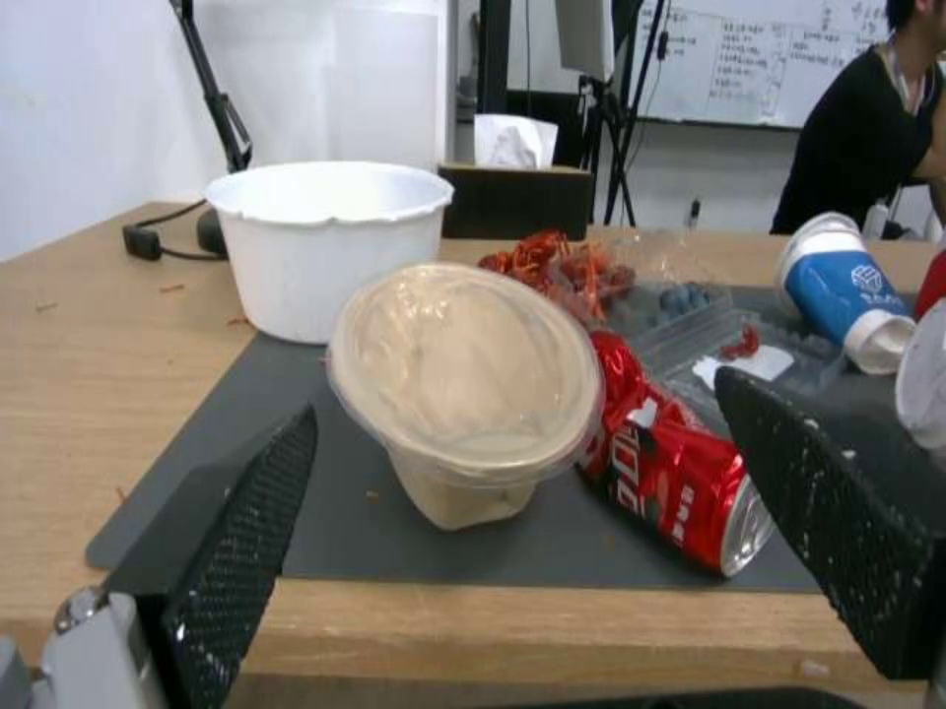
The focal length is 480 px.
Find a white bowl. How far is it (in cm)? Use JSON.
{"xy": [330, 237], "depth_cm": 37.2}
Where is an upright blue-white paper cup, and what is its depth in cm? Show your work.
Position in the image: (848, 295)
Endpoints: (807, 323), (885, 276)
Apparent size = √((885 − 807)² + (323 − 276)²) = 91 px
Physical size ≈ 8.2 cm
Distance from the camera = focal length × physical size / apparent size = 480 × 8.2 / 91 = 43.3 cm
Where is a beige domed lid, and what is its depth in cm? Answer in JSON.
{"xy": [463, 383], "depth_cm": 28.9}
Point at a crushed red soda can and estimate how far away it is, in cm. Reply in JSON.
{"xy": [680, 474], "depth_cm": 23.6}
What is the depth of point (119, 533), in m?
0.25
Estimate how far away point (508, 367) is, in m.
0.29
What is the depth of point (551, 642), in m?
0.21
